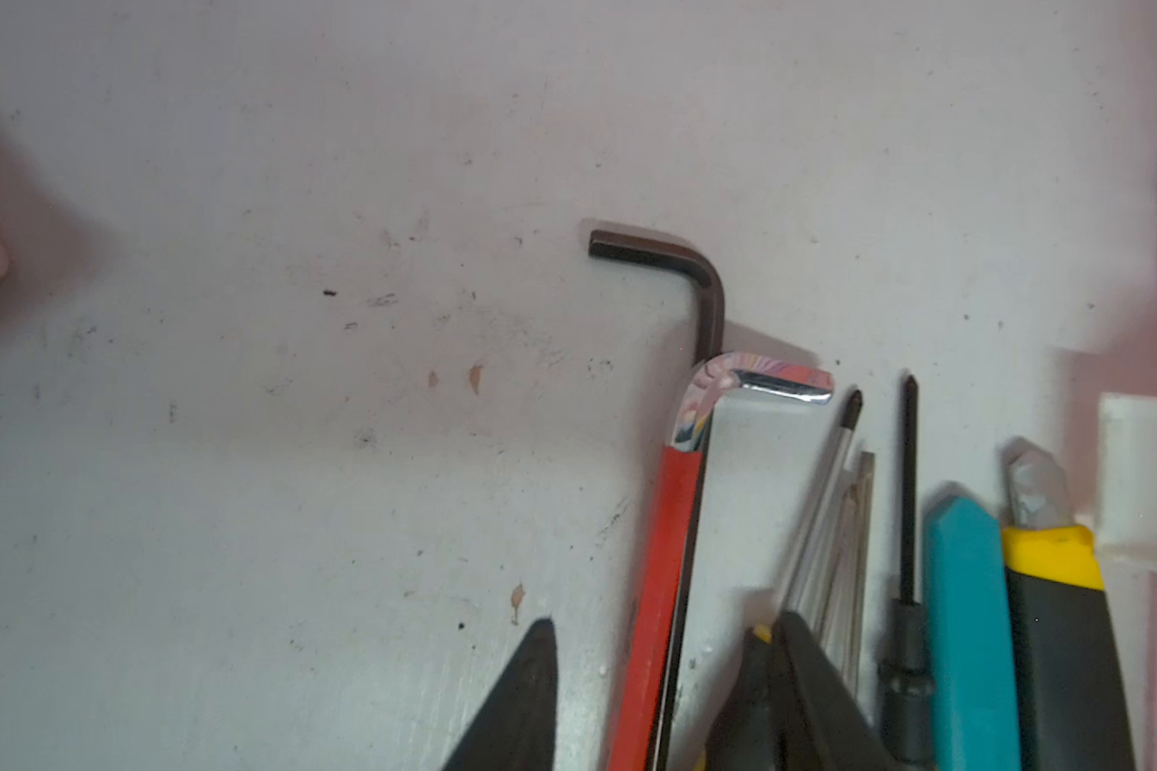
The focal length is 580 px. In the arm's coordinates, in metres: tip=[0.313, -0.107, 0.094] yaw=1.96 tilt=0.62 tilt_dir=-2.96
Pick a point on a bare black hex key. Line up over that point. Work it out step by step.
Bare black hex key: pixel (709, 292)
Where the gripper would land: (615, 543)
Gap right in the picture ≈ 0.030 m
Gap up in the picture ≈ 0.073 m
Picture right, in the arm's axes = (cos(yaw), sin(yaw)) = (cos(1.96), sin(1.96)) = (-0.379, 0.925)
Picture up, in the arm's axes = (-sin(yaw), cos(yaw)) = (-0.925, -0.379)
Move = gap right · picture right + gap up · picture up = 0.030 · (-0.379, 0.925) + 0.073 · (-0.925, -0.379) = (-0.079, 0.000) m
Goal = tip + move = (0.313, -0.107) + (-0.079, 0.000) = (0.234, -0.107) m
Length of the move = √((-0.079)² + 0.000²) = 0.079 m
Already lined up (within 0.02 m)? 0.079 ≥ 0.02, so no
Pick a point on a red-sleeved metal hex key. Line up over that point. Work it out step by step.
Red-sleeved metal hex key: pixel (673, 516)
Where the gripper would land: (615, 543)
Gap right in the picture ≈ 0.016 m
Gap up in the picture ≈ 0.010 m
Picture right, in the arm's axes = (cos(yaw), sin(yaw)) = (cos(1.96), sin(1.96)) = (-0.379, 0.925)
Picture up, in the arm's axes = (-sin(yaw), cos(yaw)) = (-0.925, -0.379)
Move = gap right · picture right + gap up · picture up = 0.016 · (-0.379, 0.925) + 0.010 · (-0.925, -0.379) = (-0.015, 0.011) m
Goal = tip + move = (0.313, -0.107) + (-0.015, 0.011) = (0.298, -0.096) m
Length of the move = √((-0.015)² + 0.011²) = 0.019 m
Already lined up (within 0.02 m)? 0.019 < 0.02, so yes
